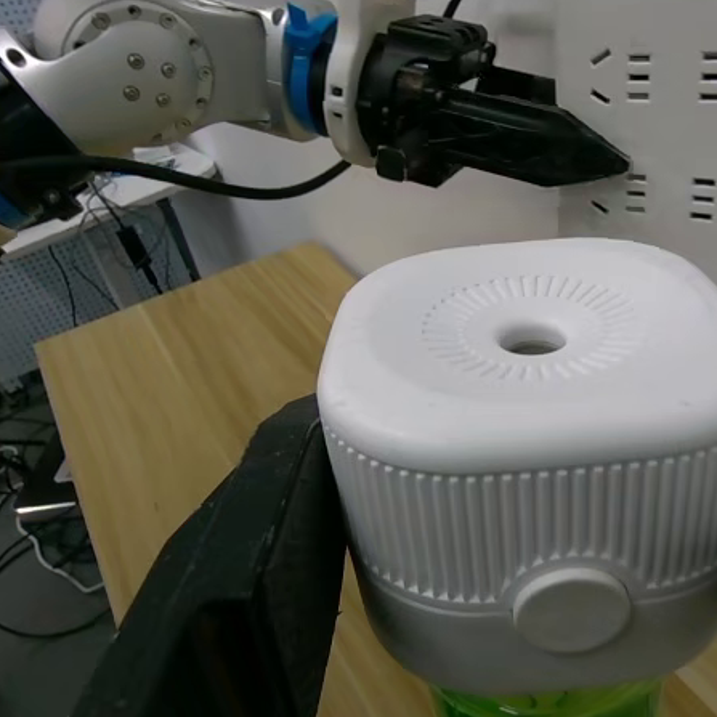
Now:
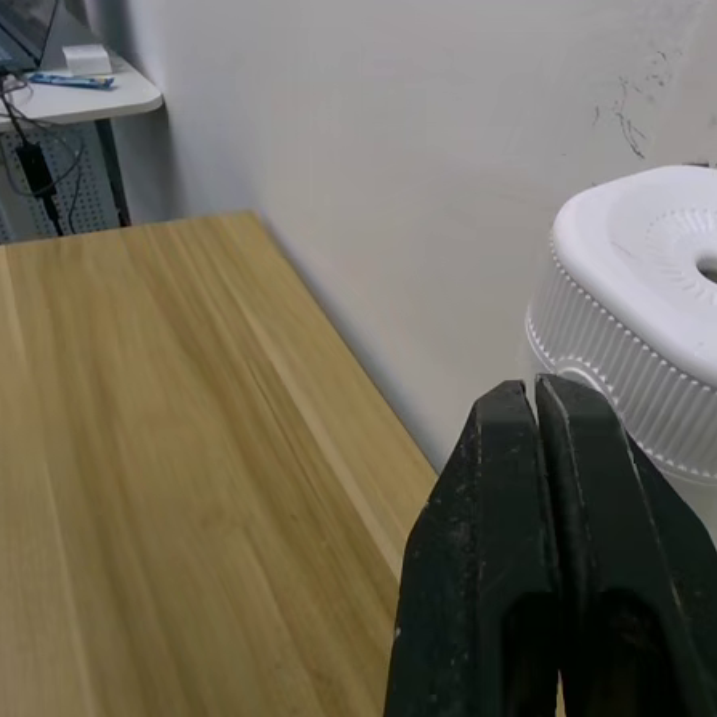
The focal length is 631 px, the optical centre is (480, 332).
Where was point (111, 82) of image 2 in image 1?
[173, 162]
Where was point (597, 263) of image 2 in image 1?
moved
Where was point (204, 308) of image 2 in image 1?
[295, 318]
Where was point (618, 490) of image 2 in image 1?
on the gripper
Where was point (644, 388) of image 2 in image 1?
moved
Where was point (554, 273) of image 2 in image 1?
moved
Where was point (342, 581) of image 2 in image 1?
hidden
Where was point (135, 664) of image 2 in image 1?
hidden
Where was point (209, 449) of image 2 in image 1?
hidden
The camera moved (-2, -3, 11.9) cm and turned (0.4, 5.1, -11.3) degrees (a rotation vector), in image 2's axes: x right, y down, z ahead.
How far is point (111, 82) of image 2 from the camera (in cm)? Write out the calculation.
Same point in image 1: (173, 162)
Lens distortion: small
Without the rotation = (173, 162) rotated by (-0.4, -5.1, 11.3) degrees = (143, 94)
Disparity in x = 143 - 111 = 32 px
Pixels from centre = 143 - 480 = -337 px
Depth = (focal length · move right - pixels from centre · move ahead) / disparity = (631 · (-2) - (-337) · 11.9) / 32 = (-1262 - (-4010.3)) / 32 = 2748.3 / 32 = 85.9 cm
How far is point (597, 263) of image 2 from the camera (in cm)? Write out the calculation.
Same point in image 1: it moved, so can't triangulate
Depth ≈ 9.6 cm
